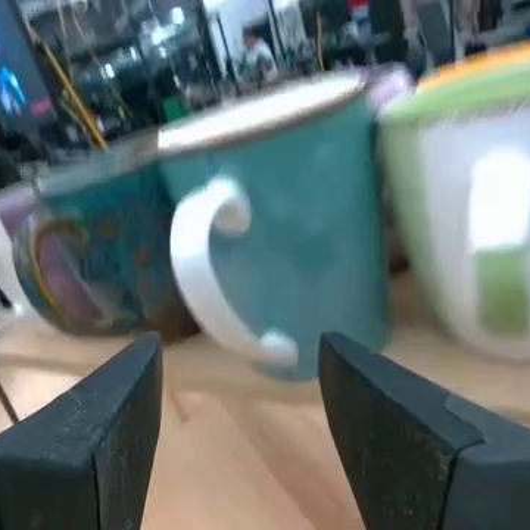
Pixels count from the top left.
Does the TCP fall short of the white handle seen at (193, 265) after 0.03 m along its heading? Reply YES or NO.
YES
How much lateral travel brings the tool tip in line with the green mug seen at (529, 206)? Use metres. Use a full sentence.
The left-right offset of the green mug seen at (529, 206) with respect to the end effector is 0.084 m to the right.
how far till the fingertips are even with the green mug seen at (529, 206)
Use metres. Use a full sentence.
Projected onto the approach axis, the distance from the fingertips to the green mug seen at (529, 206) comes to 0.040 m.
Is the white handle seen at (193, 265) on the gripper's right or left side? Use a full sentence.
With respect to the fingers, the white handle seen at (193, 265) is located on the left.
